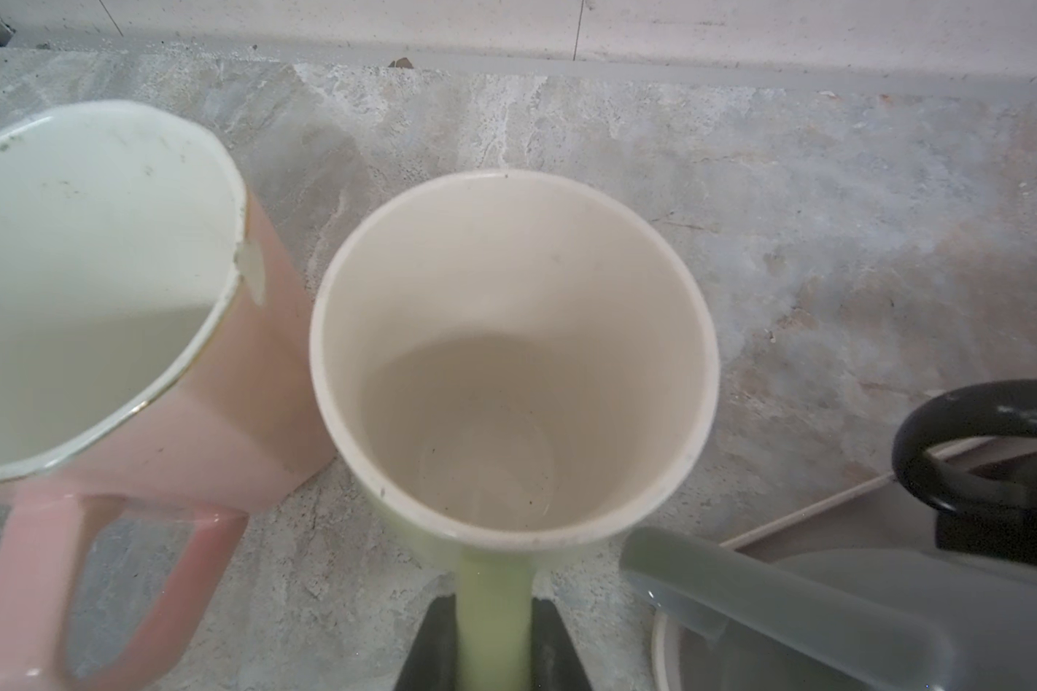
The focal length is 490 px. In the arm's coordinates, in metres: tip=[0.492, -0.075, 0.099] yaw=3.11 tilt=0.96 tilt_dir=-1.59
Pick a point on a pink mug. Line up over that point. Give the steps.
Pink mug: pixel (62, 340)
Spot straight below the gripper: (478, 624)
Gap right in the image ≈ -0.113 m
Gap up in the image ≈ 0.065 m
Image right, in the arm's axes = (cos(yaw), sin(yaw)) = (cos(3.11), sin(3.11)) = (-1.000, 0.032)
Image up, in the arm's axes = (-sin(yaw), cos(yaw)) = (-0.032, -1.000)
Move = gap right * image right + gap up * image up = -0.113 * (-1.000, 0.032) + 0.065 * (-0.032, -1.000) = (0.111, -0.069) m
New position = tip + move = (0.492, -0.075) + (0.111, -0.069) = (0.603, -0.144) m
Length of the move = sqrt(0.111^2 + (-0.069)^2) = 0.131 m
Already lined up (within 0.02 m)? 0.131 >= 0.02, so no
